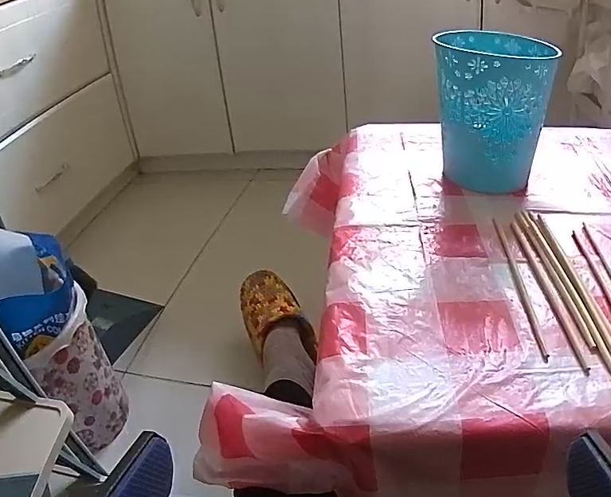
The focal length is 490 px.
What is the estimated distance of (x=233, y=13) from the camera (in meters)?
1.28

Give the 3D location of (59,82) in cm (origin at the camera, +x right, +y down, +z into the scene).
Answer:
(-71.7, -48.8, 123.5)

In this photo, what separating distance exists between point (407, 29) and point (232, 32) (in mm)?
496

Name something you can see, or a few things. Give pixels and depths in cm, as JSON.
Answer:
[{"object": "bag", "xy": [28, 291], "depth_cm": 66.6}, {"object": "small patterned bin", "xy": [84, 371], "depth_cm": 72.5}, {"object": "blue plastic bucket", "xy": [494, 110], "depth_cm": 44.7}]

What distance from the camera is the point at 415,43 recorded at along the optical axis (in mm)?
1216

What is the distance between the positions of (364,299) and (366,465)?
0.446 feet

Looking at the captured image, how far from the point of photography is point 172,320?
1059mm

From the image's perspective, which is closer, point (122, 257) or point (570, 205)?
point (570, 205)

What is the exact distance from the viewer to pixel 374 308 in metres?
0.37

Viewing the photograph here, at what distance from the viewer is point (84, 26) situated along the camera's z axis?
1.29m

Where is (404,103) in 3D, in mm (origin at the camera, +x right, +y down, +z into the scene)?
(270, -413, 1330)

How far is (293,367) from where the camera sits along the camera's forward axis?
78.2cm

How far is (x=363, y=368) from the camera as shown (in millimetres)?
322

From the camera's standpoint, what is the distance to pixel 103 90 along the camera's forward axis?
143.5 cm

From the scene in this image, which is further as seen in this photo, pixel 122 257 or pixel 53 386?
pixel 122 257

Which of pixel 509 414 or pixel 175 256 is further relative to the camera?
pixel 175 256

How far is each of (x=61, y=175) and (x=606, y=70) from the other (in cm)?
143.0

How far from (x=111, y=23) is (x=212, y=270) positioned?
35.25 inches
